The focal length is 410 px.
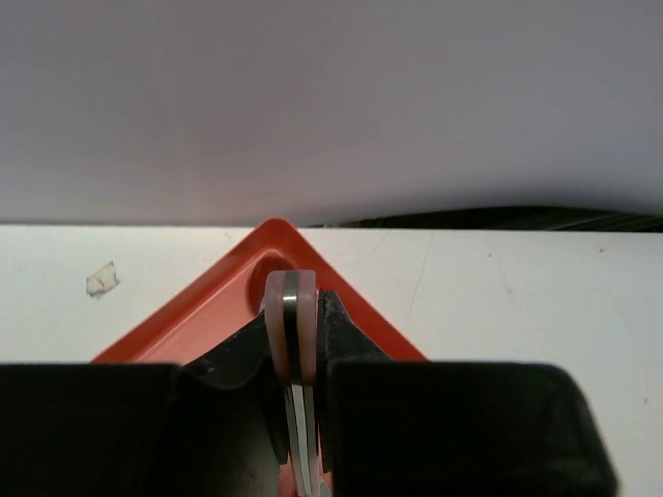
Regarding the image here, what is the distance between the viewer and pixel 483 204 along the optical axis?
1.441 feet

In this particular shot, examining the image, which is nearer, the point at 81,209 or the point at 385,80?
the point at 385,80

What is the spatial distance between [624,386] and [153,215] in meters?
0.472

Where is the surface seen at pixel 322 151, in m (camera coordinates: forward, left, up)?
(0.308, 0.001, 0.076)

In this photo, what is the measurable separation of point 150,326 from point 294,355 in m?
0.260

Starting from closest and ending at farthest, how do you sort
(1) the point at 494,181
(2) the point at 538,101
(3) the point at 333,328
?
(3) the point at 333,328 → (2) the point at 538,101 → (1) the point at 494,181

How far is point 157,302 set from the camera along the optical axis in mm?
342

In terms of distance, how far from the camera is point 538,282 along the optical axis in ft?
1.360

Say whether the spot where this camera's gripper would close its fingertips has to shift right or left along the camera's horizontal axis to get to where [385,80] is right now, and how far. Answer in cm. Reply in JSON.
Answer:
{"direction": "right", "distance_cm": 4.3}

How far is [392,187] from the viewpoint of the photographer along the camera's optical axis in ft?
1.223

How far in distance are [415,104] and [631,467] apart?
377mm

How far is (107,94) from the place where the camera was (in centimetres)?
23.4

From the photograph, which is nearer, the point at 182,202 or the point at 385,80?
the point at 385,80

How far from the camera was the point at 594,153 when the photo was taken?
34.4 cm

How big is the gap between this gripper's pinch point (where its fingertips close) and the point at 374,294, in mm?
237

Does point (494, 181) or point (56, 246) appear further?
point (494, 181)

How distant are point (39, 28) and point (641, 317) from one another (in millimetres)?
551

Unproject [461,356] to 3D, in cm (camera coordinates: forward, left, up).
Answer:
(37.3, -12.7, -9.6)

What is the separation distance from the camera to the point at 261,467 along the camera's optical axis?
70 mm

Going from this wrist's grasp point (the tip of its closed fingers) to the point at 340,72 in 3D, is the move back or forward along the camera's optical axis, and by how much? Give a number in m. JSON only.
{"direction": "forward", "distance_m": 0.084}

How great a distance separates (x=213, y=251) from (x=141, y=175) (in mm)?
90

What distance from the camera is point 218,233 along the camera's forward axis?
0.372 m

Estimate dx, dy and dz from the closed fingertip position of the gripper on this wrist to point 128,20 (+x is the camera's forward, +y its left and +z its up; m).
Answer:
(0.042, 0.087, 0.127)

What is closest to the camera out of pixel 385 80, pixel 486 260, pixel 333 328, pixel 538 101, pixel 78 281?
pixel 333 328

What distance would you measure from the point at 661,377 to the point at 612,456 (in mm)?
103

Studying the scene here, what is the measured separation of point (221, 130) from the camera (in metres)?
0.274

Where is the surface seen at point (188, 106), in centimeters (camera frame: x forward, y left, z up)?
(24.9, 8.4, 9.0)
